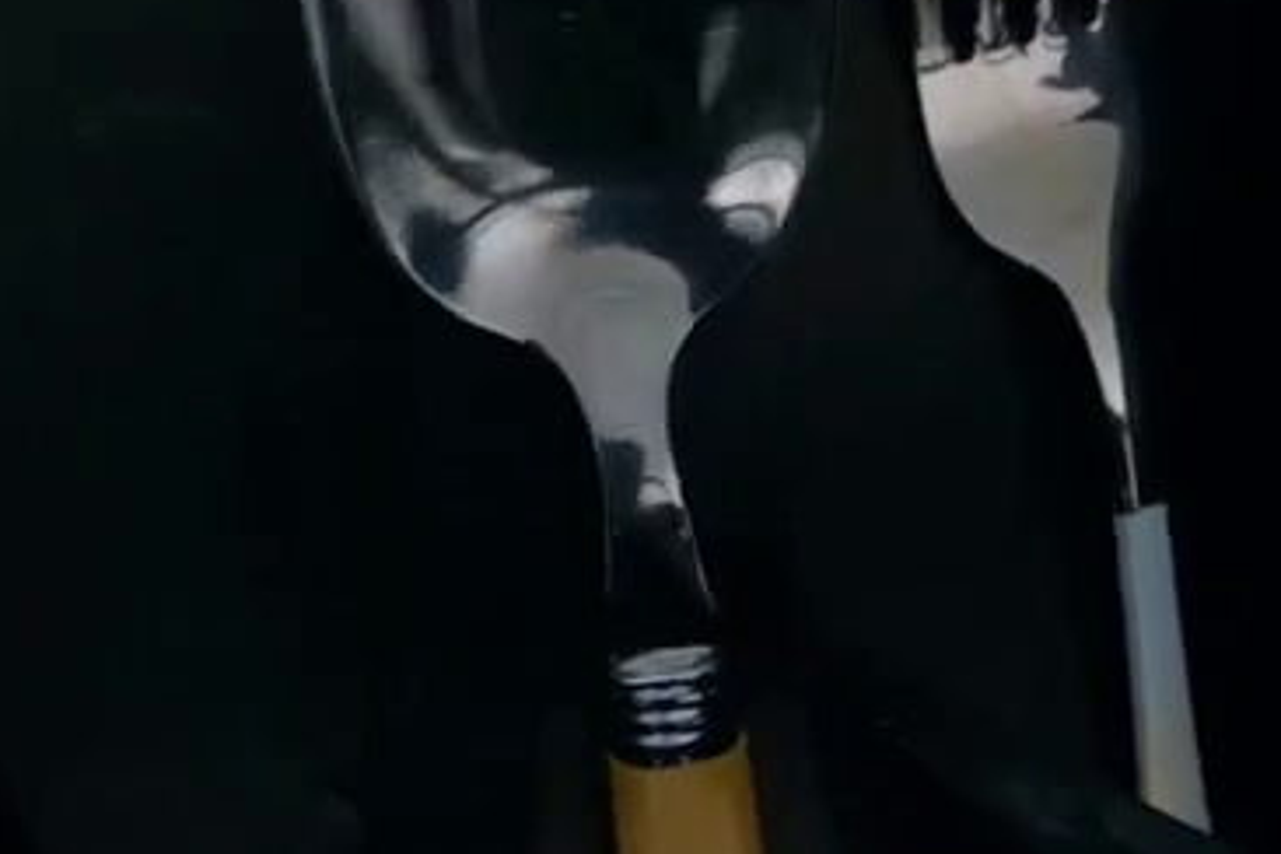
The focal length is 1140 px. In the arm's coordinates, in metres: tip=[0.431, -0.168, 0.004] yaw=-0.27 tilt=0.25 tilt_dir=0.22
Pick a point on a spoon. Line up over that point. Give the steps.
Spoon: pixel (568, 8)
Where the gripper would land: (693, 701)
Gap right in the image ≈ -0.012 m
Gap up in the image ≈ 0.062 m
Image right, in the arm's axes = (cos(yaw), sin(yaw)) = (cos(-0.27), sin(-0.27)) = (0.964, -0.267)
Image up, in the arm's axes = (-sin(yaw), cos(yaw)) = (0.267, 0.964)
Move = gap right × image right + gap up × image up = -0.012 × (0.964, -0.267) + 0.062 × (0.267, 0.964) = (0.005, 0.063) m
Goal = tip + move = (0.431, -0.168) + (0.005, 0.063) = (0.436, -0.105) m
Length of the move = √(0.005² + 0.063²) = 0.063 m
Already lined up (within 0.02 m)? 0.063 ≥ 0.02, so no
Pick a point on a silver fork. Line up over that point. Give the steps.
Silver fork: pixel (1027, 113)
Where the gripper would land: (693, 701)
Gap right in the image ≈ 0.031 m
Gap up in the image ≈ 0.054 m
Image right, in the arm's axes = (cos(yaw), sin(yaw)) = (cos(-0.27), sin(-0.27)) = (0.964, -0.267)
Image up, in the arm's axes = (-sin(yaw), cos(yaw)) = (0.267, 0.964)
Move = gap right × image right + gap up × image up = 0.031 × (0.964, -0.267) + 0.054 × (0.267, 0.964) = (0.044, 0.044) m
Goal = tip + move = (0.431, -0.168) + (0.044, 0.044) = (0.475, -0.124) m
Length of the move = √(0.044² + 0.044²) = 0.062 m
Already lined up (within 0.02 m)? 0.062 ≥ 0.02, so no
